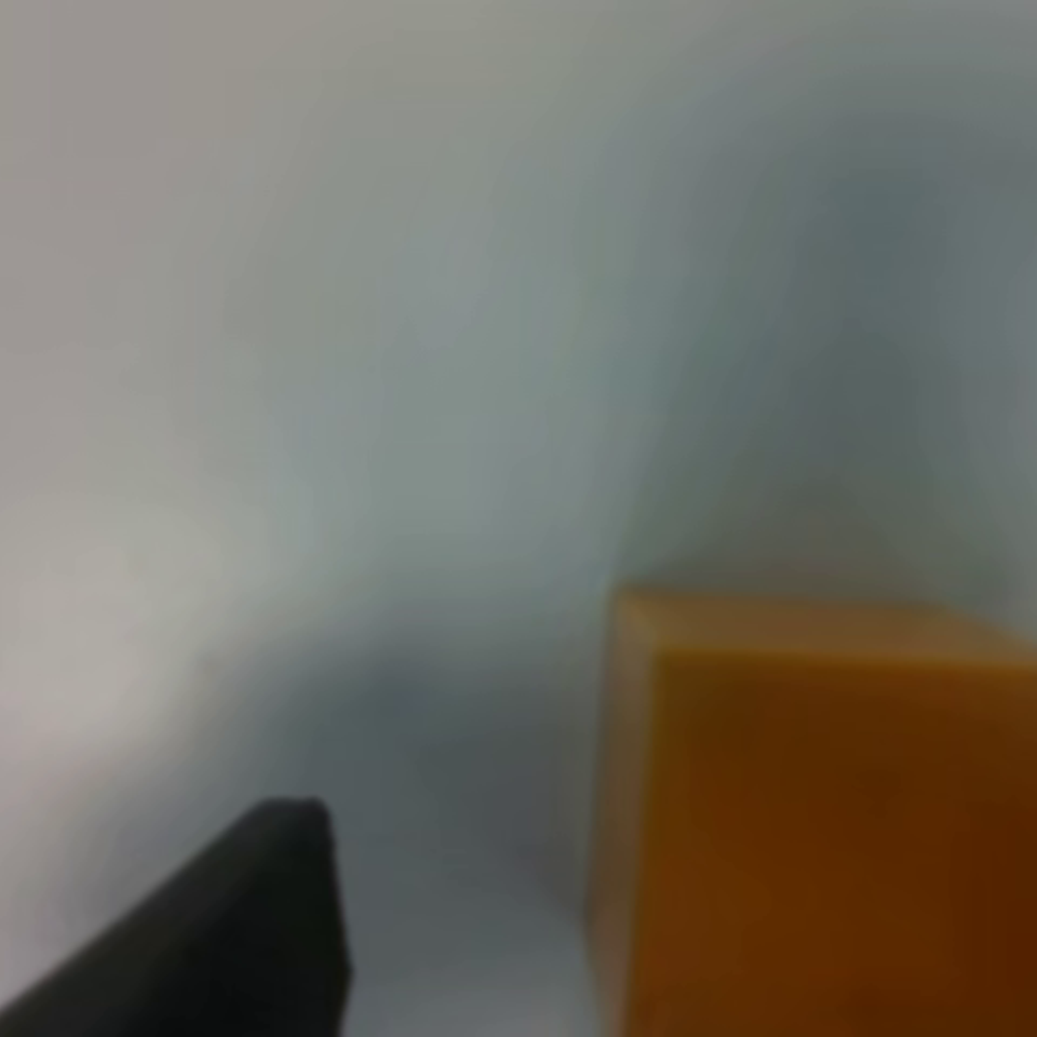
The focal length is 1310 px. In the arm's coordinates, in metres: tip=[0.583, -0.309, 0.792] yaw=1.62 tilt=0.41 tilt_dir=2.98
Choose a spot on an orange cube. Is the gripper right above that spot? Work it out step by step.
Orange cube: pixel (843, 822)
Going straight down, the gripper lands at: (701, 847)
Gap right in the picture ~ 0.012 m
Gap up in the picture ~ 0.003 m
Picture right, in the arm's axes = (cos(yaw), sin(yaw)) = (cos(1.62), sin(1.62)) = (-0.049, 0.999)
Picture up, in the arm's axes = (-sin(yaw), cos(yaw)) = (-0.999, -0.049)
Move = gap right * picture right + gap up * picture up = 0.012 * (-0.049, 0.999) + 0.003 * (-0.999, -0.049) = (-0.004, 0.012) m
Target = tip + move = (0.583, -0.309) + (-0.004, 0.012) = (0.579, -0.297) m
Length of the move = sqrt((-0.004)**2 + 0.012**2) = 0.013 m
Lined up (within 0.02 m)? 0.013 < 0.02, so yes
